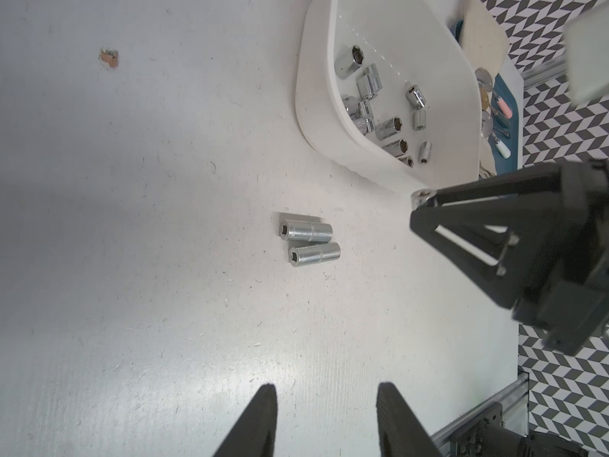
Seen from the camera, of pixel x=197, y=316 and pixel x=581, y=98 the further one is pixel x=197, y=316.
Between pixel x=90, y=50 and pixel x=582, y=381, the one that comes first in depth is pixel x=90, y=50.
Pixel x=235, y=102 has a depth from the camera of 209 millimeters.
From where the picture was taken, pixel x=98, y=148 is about 158 millimeters away.
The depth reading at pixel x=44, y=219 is 142 millimeters.
